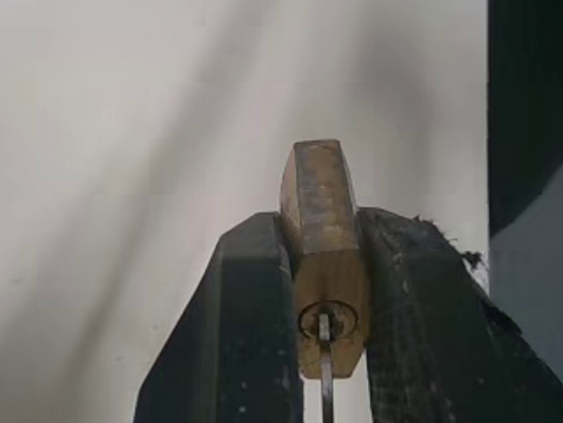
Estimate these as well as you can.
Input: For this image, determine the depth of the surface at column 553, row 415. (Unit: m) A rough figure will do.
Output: 0.06 metres
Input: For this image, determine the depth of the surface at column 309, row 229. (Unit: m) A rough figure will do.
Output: 0.09 metres
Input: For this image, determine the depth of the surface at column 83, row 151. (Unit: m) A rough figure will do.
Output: 0.18 metres
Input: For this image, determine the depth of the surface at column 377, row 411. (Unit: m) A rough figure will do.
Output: 0.09 metres
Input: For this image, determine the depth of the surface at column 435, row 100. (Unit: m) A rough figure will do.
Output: 0.32 metres
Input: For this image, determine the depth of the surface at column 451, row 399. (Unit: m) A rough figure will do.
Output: 0.06 metres
